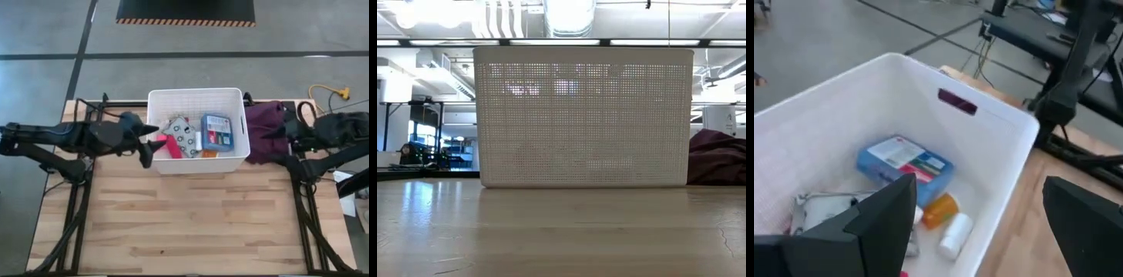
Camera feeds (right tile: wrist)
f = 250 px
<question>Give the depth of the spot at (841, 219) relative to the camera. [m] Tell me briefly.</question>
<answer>The scene depth at the spot at (841, 219) is 0.067 m.</answer>
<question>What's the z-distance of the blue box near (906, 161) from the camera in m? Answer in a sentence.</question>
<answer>The blue box near (906, 161) appears at a camera distance of 0.467 m.</answer>
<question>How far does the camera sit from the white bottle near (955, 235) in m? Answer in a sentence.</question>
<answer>The white bottle near (955, 235) has a depth from the camera of 0.405 m.</answer>
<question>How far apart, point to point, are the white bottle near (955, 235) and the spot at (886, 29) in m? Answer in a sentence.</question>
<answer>The segment joining the white bottle near (955, 235) and the spot at (886, 29) has a length of 3.112 m.</answer>
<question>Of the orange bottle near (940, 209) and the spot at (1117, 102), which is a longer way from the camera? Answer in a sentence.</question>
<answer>From the camera's viewpoint, the farther of the orange bottle near (940, 209) and the spot at (1117, 102) is the spot at (1117, 102).</answer>
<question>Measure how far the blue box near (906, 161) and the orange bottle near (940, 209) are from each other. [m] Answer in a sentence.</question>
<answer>The Euclidean distance from the blue box near (906, 161) to the orange bottle near (940, 209) measures 0.107 m.</answer>
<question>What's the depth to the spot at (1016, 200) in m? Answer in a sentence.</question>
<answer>The z-distance from the camera to the spot at (1016, 200) is 0.535 m.</answer>
